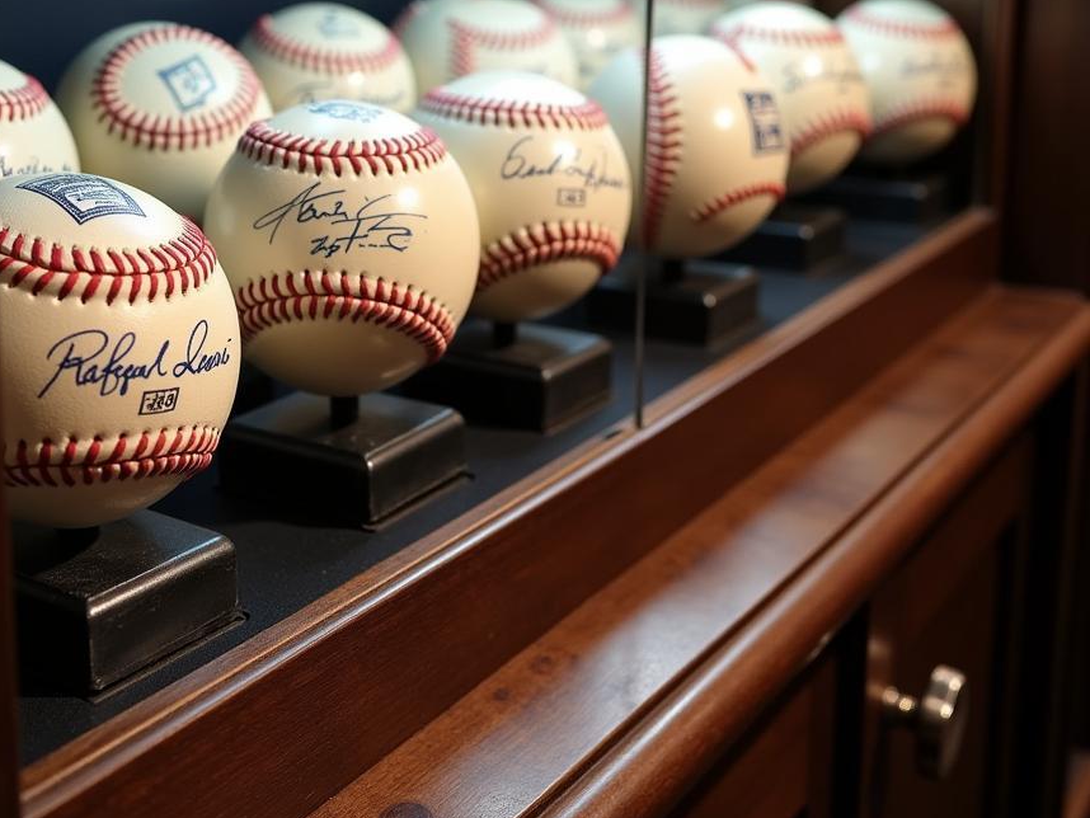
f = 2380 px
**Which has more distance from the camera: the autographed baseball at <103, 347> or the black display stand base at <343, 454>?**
the black display stand base

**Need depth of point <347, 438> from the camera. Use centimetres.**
61.8 cm

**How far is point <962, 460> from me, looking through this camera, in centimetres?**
76.0 cm

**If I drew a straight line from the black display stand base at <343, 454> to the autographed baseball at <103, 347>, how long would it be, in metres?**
0.115 m

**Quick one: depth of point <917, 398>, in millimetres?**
828 mm

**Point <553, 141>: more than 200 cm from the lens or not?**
no

